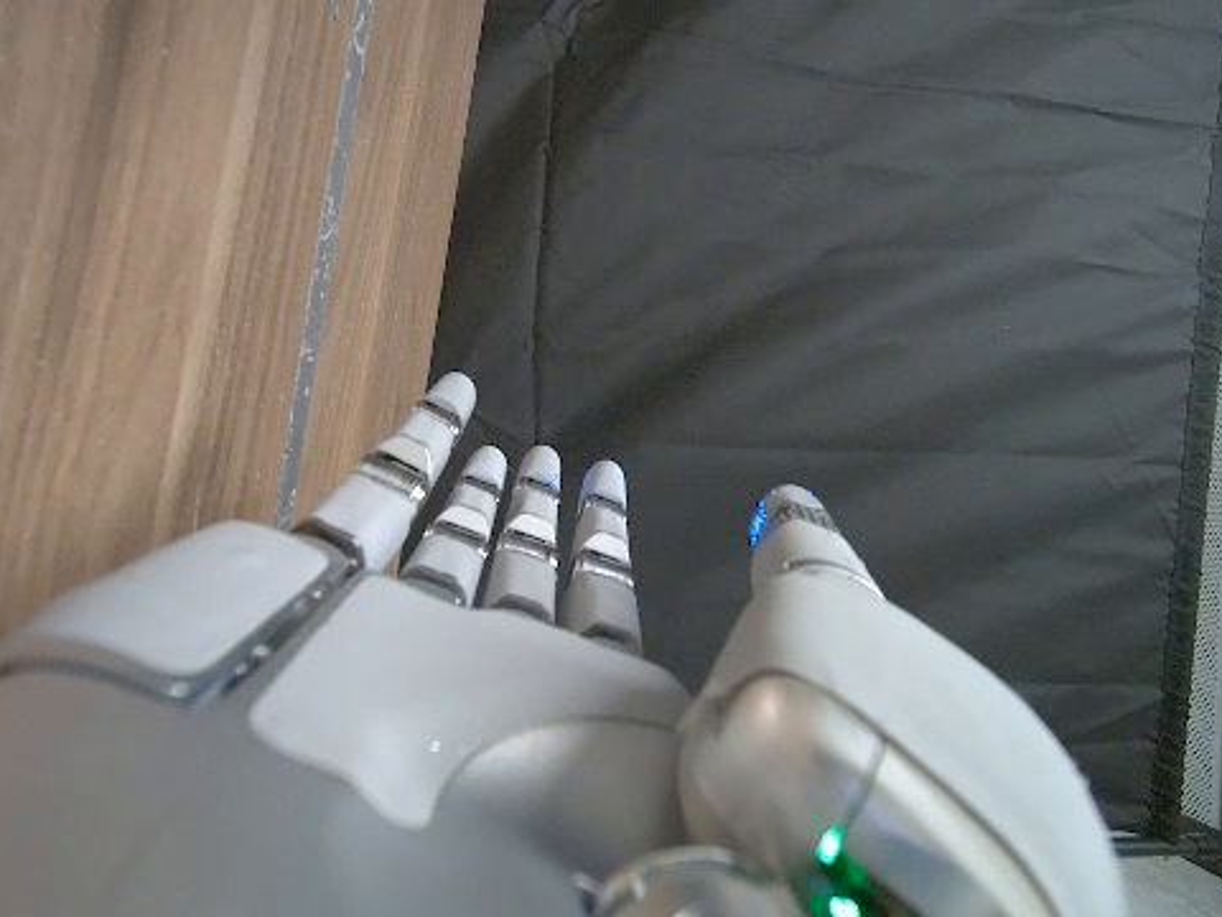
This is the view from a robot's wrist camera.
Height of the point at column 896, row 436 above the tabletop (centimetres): 48
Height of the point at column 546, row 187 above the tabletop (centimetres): 8
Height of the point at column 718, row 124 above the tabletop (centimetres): 25
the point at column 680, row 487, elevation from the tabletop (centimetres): 26
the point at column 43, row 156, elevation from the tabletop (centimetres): 0
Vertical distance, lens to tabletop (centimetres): 12
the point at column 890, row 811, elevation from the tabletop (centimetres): 15
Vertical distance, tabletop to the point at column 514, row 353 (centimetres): 7
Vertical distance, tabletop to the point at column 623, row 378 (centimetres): 19
